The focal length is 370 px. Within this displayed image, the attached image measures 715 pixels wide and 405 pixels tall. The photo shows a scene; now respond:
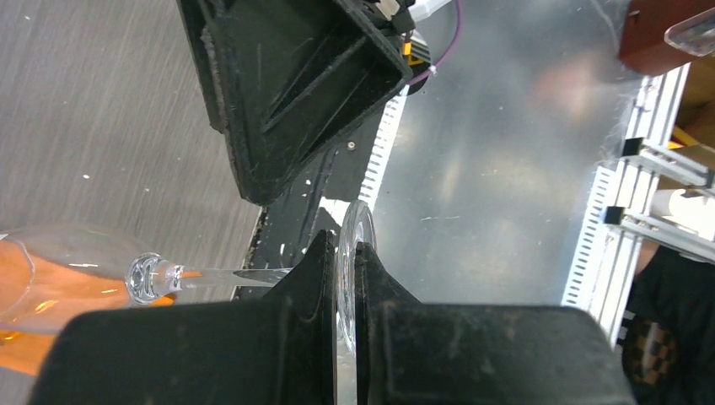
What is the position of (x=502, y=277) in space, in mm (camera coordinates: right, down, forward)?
(212, 108, 532)

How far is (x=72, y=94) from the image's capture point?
0.39 metres

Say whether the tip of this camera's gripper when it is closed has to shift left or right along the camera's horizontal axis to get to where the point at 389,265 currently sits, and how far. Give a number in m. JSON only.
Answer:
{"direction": "right", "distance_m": 0.047}

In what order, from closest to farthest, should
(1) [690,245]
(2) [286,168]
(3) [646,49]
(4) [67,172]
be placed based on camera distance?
(2) [286,168], (4) [67,172], (3) [646,49], (1) [690,245]

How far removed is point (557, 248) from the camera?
0.56 metres

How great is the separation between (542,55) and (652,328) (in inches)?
26.42

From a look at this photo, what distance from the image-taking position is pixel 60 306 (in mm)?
354

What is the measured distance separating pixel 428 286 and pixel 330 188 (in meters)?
0.19

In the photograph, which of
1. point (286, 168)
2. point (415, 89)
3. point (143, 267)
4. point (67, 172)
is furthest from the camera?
point (415, 89)

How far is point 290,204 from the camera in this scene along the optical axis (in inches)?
17.89

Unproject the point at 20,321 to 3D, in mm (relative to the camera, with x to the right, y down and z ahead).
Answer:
(-309, 108, 332)

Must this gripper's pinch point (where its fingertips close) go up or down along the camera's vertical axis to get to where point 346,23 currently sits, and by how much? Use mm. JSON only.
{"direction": "up", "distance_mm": 73}

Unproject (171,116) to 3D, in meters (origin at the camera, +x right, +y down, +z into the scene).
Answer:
(-0.215, -0.100, 0.418)

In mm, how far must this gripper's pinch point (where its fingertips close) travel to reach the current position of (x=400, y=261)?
353

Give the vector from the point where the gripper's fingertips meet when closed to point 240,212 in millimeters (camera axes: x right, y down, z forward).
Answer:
(-138, -8, 291)

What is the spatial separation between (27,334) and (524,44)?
2.307ft

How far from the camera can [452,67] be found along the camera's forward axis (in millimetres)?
504

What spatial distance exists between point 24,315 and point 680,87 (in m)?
0.95

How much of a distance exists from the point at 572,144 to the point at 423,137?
25.0 cm

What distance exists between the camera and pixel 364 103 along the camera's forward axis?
129mm

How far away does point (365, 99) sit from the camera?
0.13 m

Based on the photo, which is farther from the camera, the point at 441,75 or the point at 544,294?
the point at 544,294

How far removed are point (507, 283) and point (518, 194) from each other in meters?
0.13

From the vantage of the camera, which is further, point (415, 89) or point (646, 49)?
point (646, 49)

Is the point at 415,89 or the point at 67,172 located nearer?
the point at 67,172

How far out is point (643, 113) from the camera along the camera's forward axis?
1.941ft

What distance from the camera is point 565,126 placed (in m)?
0.55
